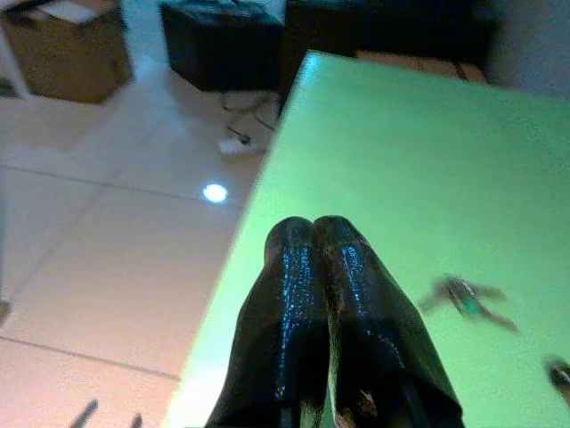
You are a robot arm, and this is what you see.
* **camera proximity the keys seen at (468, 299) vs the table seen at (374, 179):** The keys.
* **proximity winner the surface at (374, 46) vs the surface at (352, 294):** The surface at (352, 294).
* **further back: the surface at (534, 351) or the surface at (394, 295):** The surface at (534, 351).
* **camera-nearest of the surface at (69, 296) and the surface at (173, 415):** The surface at (173, 415).
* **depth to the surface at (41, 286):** 862 mm.
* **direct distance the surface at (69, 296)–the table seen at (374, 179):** 806 mm.
